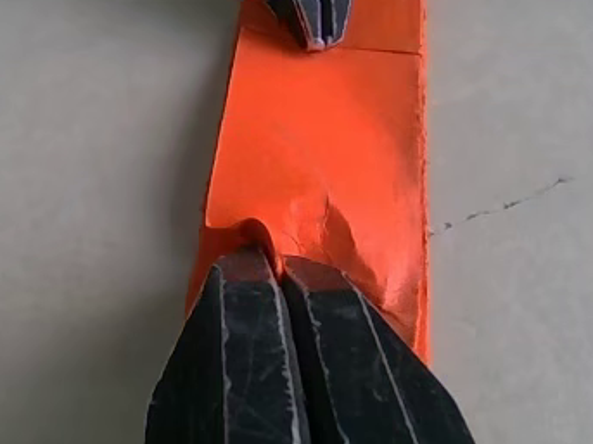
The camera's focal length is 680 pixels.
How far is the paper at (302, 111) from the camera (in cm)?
12.5
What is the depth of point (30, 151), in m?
0.12
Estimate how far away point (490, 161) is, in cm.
12.3
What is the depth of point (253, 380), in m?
0.07
